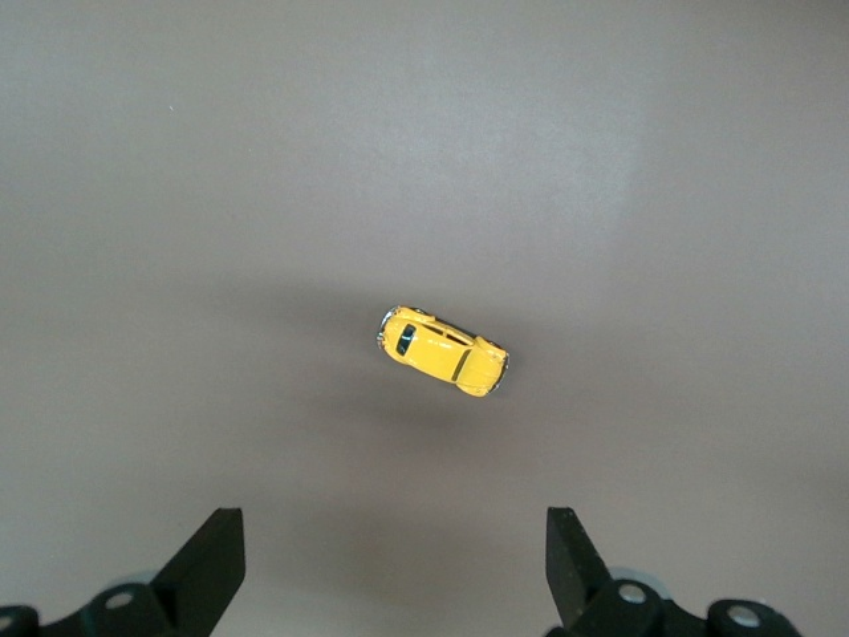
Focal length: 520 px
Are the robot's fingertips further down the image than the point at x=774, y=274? yes
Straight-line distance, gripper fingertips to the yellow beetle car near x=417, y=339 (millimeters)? 247 mm
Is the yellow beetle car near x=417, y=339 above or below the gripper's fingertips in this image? above
